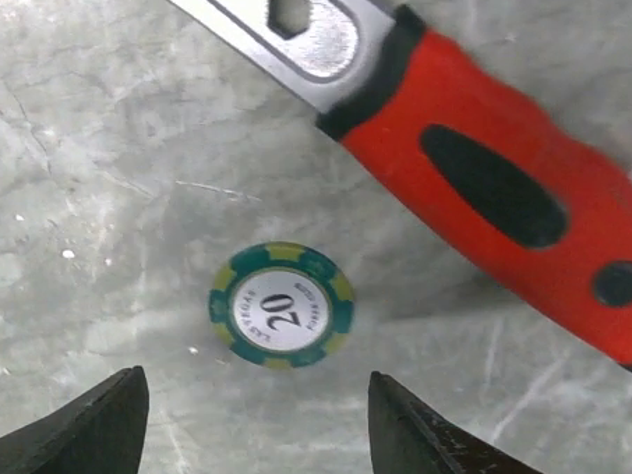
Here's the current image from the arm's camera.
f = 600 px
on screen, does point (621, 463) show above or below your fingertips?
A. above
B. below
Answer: B. below
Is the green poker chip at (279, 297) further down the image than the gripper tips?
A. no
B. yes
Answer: A. no
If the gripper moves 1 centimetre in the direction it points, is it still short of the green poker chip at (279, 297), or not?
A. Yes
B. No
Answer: A. Yes
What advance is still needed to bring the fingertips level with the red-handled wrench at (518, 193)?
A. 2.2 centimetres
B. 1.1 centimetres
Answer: A. 2.2 centimetres
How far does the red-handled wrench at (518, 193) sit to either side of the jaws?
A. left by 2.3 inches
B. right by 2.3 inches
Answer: B. right by 2.3 inches
